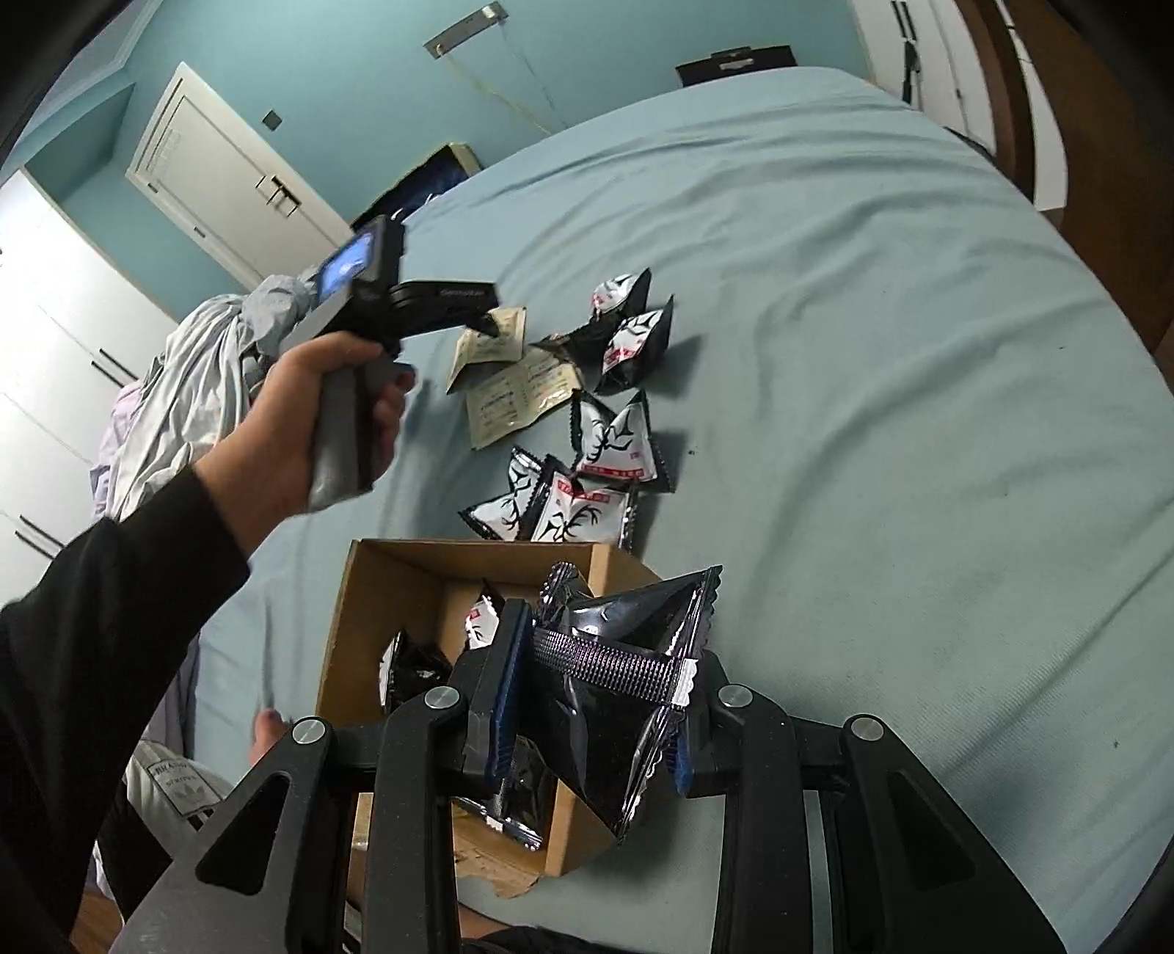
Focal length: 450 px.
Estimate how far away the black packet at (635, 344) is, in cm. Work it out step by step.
True size ≈ 3.3 cm
Opposite edges: (615, 332), (660, 360)
Size in pixels = √((660 - 615)² + (360 - 332)²) = 53 px
Distance = focal length · true size / size in pixels = 450 · 3.3 / 53 = 28.0 cm
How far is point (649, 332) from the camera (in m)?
0.26
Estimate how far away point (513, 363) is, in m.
0.37
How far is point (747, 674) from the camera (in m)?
0.18
